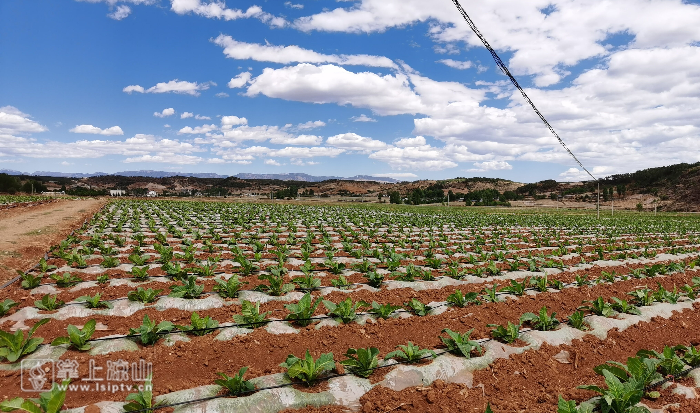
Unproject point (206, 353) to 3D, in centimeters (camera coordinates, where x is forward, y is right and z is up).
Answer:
(466, -191, -196)

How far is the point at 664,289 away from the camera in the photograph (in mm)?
8008

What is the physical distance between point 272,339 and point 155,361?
149 cm

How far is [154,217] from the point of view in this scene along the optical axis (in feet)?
69.8

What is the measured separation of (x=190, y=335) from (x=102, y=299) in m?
2.53

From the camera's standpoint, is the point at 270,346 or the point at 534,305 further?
the point at 534,305

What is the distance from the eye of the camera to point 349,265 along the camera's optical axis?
9805mm

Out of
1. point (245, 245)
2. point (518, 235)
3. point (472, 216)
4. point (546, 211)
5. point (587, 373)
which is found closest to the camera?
point (587, 373)

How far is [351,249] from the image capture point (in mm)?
11414

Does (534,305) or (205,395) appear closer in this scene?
(205,395)

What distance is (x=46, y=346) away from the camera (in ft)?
14.5

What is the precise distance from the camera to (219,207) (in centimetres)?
3191

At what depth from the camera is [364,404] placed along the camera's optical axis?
3664mm

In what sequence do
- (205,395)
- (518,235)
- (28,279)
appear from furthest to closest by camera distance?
(518,235)
(28,279)
(205,395)

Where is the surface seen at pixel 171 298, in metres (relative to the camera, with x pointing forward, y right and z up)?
(6.20, -3.16, -1.63)

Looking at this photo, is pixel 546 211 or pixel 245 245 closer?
pixel 245 245

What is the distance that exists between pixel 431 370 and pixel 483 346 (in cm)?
112

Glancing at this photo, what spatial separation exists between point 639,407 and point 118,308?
7.17 metres

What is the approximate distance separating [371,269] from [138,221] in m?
14.1

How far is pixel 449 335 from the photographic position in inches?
192

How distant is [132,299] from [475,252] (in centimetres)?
1043

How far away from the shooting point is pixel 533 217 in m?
34.0

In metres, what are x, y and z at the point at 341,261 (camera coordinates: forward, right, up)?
(10.34, -0.24, -1.64)
